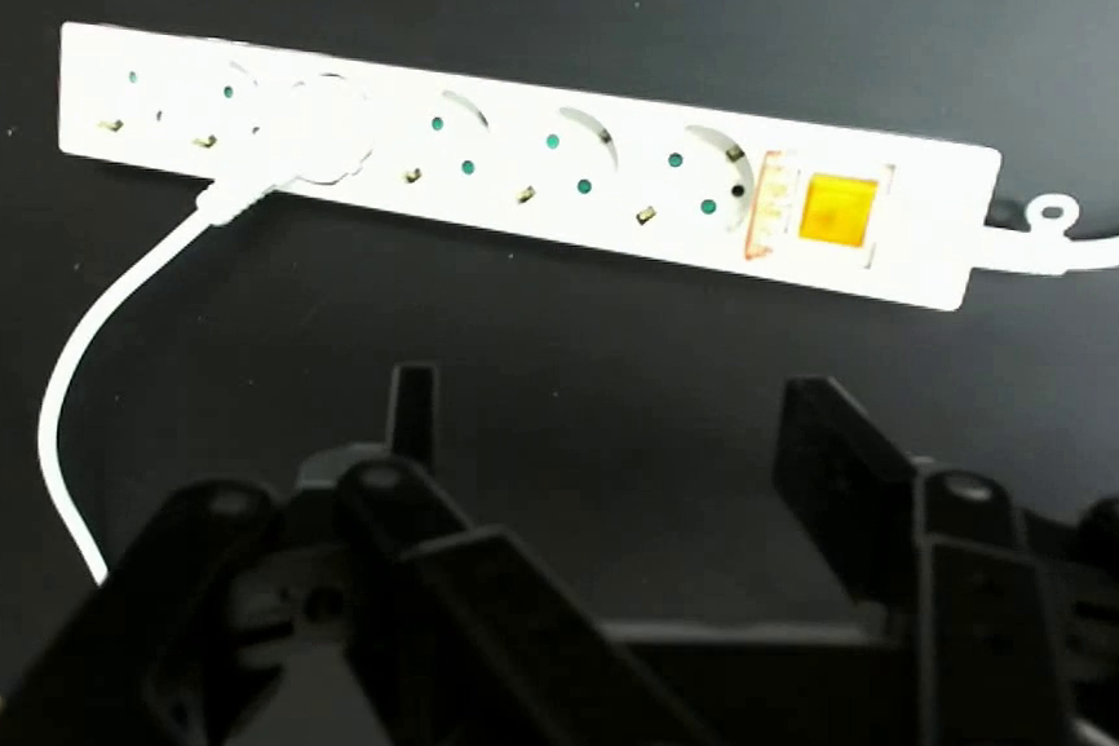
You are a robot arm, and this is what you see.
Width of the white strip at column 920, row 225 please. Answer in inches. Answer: 2.0 in
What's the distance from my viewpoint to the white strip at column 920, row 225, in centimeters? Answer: 28.9 cm
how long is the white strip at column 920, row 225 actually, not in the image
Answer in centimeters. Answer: 34.0 cm
